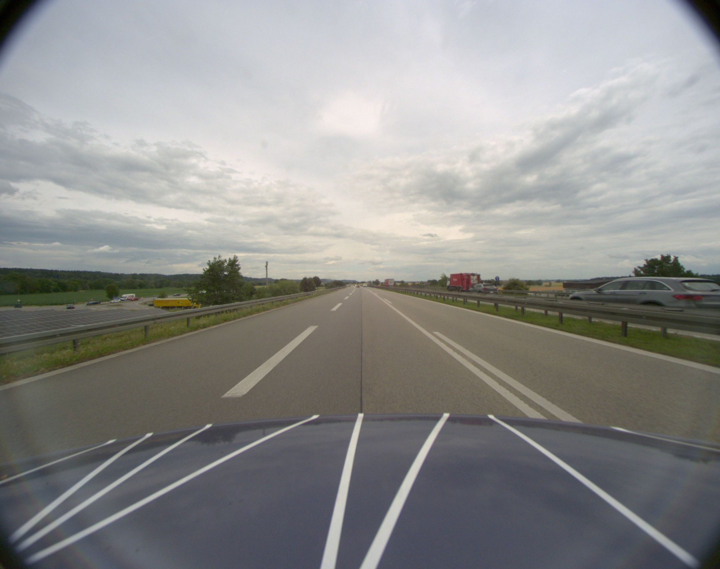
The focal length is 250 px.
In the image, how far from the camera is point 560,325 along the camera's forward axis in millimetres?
8329

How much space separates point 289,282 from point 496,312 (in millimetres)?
35161

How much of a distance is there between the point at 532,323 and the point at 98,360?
13092mm

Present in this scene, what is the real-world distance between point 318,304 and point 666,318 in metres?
19.5

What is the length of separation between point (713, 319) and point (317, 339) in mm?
9548

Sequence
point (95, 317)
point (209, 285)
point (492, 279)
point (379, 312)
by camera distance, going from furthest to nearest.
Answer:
1. point (95, 317)
2. point (492, 279)
3. point (209, 285)
4. point (379, 312)

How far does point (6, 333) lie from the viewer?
3933cm

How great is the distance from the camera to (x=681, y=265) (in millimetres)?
40349

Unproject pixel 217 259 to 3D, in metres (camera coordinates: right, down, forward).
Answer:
(-14.75, -2.85, 25.97)

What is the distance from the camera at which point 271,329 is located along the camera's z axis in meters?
9.98

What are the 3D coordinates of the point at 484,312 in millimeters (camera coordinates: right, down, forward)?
(6323, 1283, 13032)

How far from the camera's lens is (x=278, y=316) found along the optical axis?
14173mm

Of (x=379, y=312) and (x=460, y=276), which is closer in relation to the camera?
(x=379, y=312)

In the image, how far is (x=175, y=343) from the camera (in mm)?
7935

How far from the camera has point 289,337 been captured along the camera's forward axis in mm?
8263

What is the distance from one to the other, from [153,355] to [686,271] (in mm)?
67707

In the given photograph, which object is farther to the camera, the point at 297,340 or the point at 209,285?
the point at 209,285

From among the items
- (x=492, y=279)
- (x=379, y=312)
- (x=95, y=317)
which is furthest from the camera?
(x=95, y=317)

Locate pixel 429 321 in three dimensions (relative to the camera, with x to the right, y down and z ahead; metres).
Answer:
(2.86, 1.45, 10.65)

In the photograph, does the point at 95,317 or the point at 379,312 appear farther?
the point at 95,317

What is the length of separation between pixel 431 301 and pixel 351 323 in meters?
11.9

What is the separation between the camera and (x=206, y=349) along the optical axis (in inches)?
276

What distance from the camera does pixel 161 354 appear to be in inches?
258
